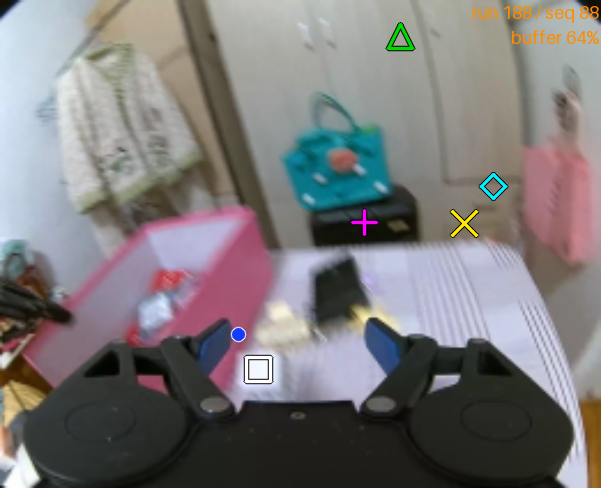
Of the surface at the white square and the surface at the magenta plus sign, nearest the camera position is the surface at the white square.
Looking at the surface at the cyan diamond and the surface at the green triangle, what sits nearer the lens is the surface at the green triangle.
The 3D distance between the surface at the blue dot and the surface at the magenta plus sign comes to 62.4 cm.
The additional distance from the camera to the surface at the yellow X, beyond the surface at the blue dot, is 67.6 cm.
